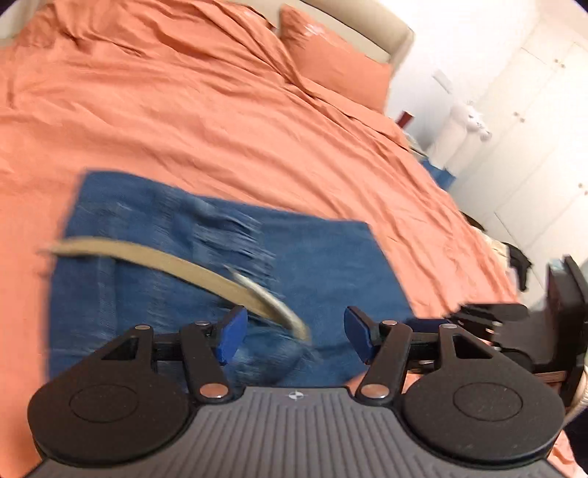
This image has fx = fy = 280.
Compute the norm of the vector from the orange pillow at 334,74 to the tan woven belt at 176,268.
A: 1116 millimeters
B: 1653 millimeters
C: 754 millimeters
A
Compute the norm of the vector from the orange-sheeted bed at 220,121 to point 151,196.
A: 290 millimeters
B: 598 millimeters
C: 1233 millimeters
A
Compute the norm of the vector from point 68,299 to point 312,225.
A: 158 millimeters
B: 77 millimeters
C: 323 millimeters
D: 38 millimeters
C
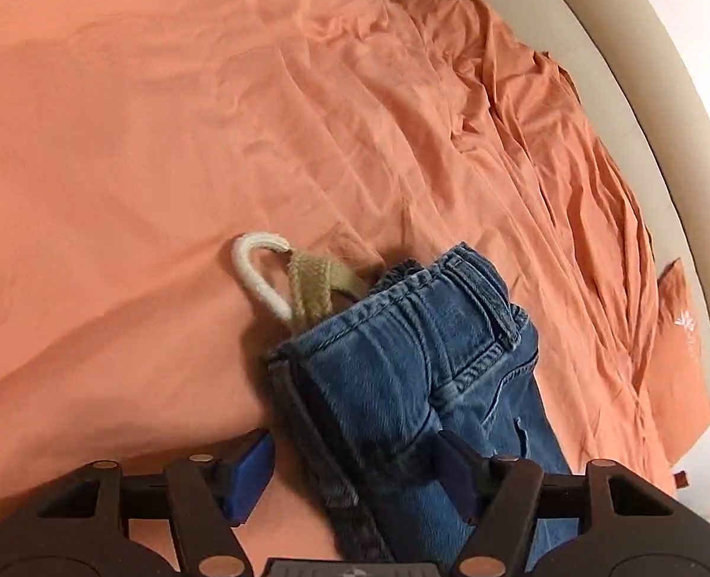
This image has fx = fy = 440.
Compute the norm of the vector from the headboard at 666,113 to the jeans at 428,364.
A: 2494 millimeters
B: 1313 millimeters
B
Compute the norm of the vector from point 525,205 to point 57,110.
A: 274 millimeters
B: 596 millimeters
B
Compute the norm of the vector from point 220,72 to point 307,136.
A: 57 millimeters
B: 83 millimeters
A
